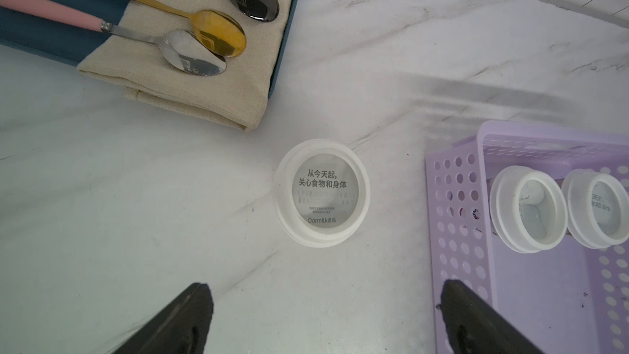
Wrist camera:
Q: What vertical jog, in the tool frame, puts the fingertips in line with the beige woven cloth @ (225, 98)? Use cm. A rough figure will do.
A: For the arm to point straight at the beige woven cloth @ (225, 98), its up/down shift in the gripper frame is 3 centimeters up.
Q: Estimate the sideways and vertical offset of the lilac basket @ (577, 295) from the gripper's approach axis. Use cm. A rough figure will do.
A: To line the gripper up with the lilac basket @ (577, 295) in its own frame, it should move 34 centimeters to the right and 21 centimeters down.
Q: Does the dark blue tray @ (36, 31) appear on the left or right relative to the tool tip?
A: Left, no doubt.
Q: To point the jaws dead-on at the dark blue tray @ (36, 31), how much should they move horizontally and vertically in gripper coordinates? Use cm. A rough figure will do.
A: The sideways and vertical offset from the gripper's axis to the dark blue tray @ (36, 31) is 23 centimeters to the left and 8 centimeters up.
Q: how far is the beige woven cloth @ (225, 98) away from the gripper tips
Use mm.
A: I estimate 165 millimeters.
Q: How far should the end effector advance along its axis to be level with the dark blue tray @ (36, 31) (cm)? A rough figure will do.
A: Roughly 16 centimeters.
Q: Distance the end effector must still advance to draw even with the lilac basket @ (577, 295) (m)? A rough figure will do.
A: 0.14 meters or so.
